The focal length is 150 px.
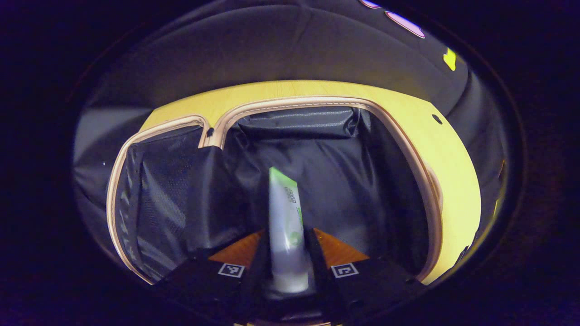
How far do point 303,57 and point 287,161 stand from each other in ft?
0.881

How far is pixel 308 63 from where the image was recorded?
0.833 feet

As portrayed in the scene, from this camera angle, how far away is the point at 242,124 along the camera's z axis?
172 mm

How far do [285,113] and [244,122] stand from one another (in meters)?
0.055

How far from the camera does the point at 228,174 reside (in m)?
0.142

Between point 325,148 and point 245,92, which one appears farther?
point 245,92

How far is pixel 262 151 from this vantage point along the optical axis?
0.645 ft

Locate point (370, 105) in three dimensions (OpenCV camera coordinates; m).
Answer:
(0.118, -0.100, 0.172)

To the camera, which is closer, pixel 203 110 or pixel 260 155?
pixel 260 155

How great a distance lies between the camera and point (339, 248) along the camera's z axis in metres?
0.090

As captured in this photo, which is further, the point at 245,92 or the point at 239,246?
the point at 245,92

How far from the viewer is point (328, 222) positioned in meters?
0.156

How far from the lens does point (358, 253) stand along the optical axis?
0.250 feet

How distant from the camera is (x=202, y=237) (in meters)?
0.082

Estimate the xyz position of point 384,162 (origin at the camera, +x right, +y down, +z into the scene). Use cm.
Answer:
(13.2, -0.4, 17.3)

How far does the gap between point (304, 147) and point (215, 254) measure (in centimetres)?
18.1

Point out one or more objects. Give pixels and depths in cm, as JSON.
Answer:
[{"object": "open beige-trimmed suitcase", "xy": [317, 149], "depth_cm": 20.4}]

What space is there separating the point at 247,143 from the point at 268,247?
150 millimetres
